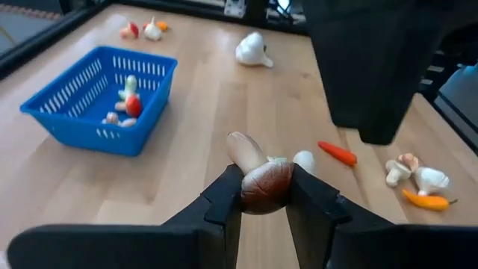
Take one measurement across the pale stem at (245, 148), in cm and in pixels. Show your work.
Actual span ~ 1.3 cm
Edges: (231, 159), (255, 142)
Span in pixels = sqrt((255 - 231)**2 + (159 - 142)**2) = 29 px
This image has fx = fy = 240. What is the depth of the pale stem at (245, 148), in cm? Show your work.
Depth = focal length * actual span / span in pixels = 240 * 1.3 / 29 = 10.8 cm
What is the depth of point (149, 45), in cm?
47.3
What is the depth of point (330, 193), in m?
0.076
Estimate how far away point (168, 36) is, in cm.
51.3
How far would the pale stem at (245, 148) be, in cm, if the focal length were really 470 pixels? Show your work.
Depth = focal length * actual span / span in pixels = 470 * 1.3 / 29 = 21.1 cm
